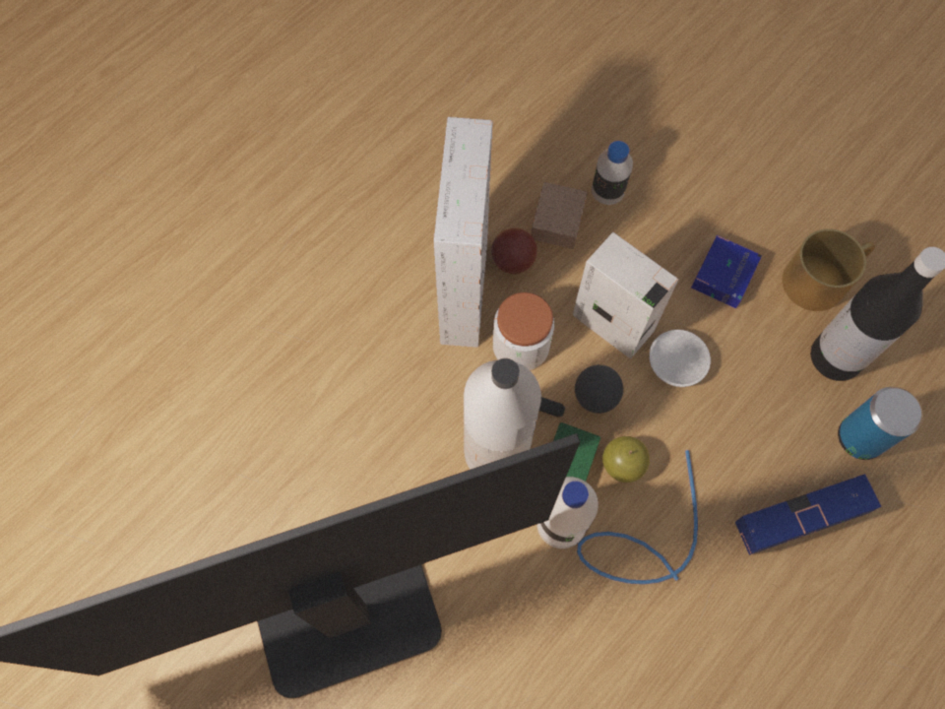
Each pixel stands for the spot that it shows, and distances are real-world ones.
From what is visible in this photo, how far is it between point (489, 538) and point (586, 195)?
569mm

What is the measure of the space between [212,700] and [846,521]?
852mm

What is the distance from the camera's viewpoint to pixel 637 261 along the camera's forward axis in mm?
1213

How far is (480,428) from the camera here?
3.533 ft

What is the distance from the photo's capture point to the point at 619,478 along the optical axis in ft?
4.087

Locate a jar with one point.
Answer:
[524,330]

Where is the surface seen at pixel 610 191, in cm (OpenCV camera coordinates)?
(20.5, -24.2, 140.4)

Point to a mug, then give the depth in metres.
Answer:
(828,266), 1.399 metres

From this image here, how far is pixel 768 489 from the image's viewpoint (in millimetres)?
1278

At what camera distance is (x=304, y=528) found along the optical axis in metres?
0.776

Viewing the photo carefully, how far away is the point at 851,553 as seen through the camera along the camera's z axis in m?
1.247

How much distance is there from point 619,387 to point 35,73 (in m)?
1.057

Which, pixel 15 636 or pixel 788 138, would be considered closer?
pixel 15 636

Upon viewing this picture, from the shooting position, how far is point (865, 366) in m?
1.295

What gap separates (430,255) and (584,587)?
52.5 centimetres

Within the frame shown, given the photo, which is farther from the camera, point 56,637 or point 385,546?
point 385,546

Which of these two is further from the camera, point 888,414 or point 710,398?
point 710,398

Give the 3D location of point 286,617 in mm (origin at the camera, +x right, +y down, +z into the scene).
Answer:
(-236, 335, 1202)

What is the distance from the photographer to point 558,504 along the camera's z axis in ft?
3.680
